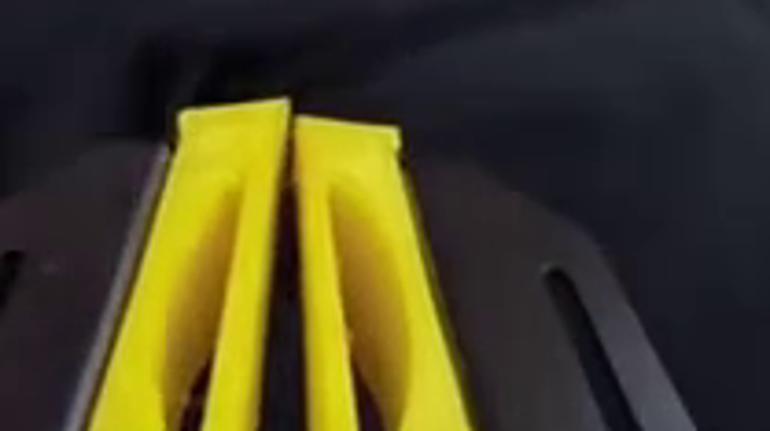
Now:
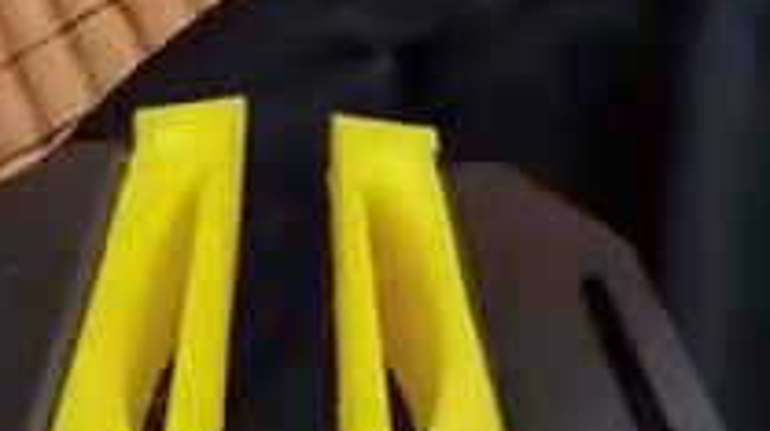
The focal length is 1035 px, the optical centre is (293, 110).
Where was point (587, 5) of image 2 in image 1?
out of view
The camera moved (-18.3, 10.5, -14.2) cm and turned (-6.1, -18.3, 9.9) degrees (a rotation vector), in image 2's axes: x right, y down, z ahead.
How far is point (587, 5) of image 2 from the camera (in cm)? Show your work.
Same point in image 1: out of view, so can't triangulate
Estimated depth ≈ 38.5 cm
